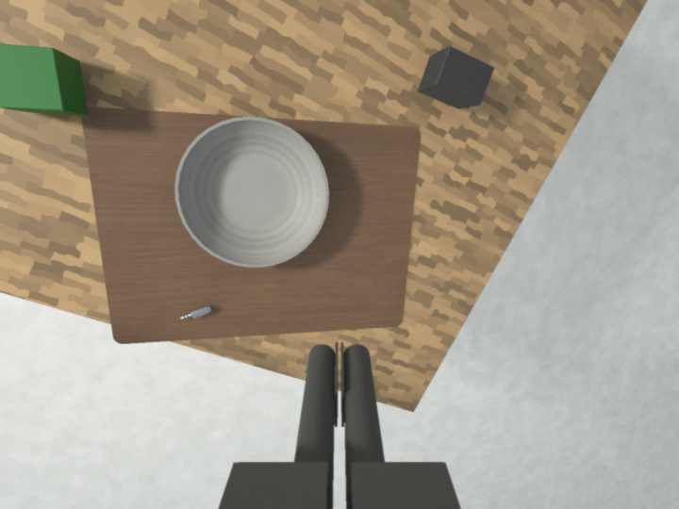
Q1. What's the along-axis gap between the gripper tips and the plug (centimeters)? Round it.
A1. ~26 centimetres

Q2. fingertips to the cube at (41, 81), forward component along the gripper's axis only (centimeters)? Round it.
A2. ~21 centimetres

Q3. How far in front of the end effector tip, along its axis, is the block at (455, 78) (centimeters)? Round it.
A3. ~29 centimetres

